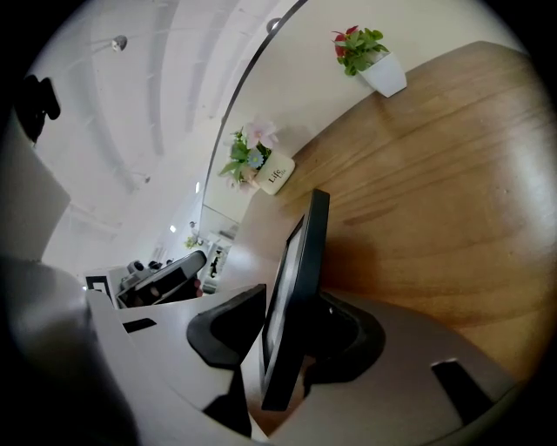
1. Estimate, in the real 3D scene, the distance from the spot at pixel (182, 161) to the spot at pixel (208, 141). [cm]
118.9
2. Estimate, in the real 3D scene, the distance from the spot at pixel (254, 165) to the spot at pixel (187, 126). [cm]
504.6
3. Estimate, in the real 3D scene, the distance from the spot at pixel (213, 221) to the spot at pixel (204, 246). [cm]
74.3
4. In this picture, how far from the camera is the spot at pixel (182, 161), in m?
3.444
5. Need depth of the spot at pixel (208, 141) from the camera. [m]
3.911
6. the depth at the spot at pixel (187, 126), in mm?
3088
